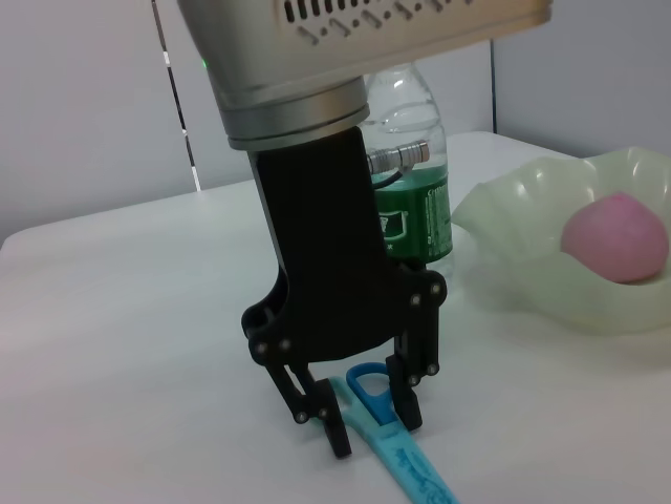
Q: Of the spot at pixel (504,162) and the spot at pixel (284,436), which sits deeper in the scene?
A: spot at pixel (504,162)
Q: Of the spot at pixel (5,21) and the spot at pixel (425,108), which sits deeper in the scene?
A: spot at pixel (5,21)
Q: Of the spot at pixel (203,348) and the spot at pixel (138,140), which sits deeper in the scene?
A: spot at pixel (138,140)
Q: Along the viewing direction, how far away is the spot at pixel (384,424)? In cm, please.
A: 30.7
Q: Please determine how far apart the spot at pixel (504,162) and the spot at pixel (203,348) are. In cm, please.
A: 43.4
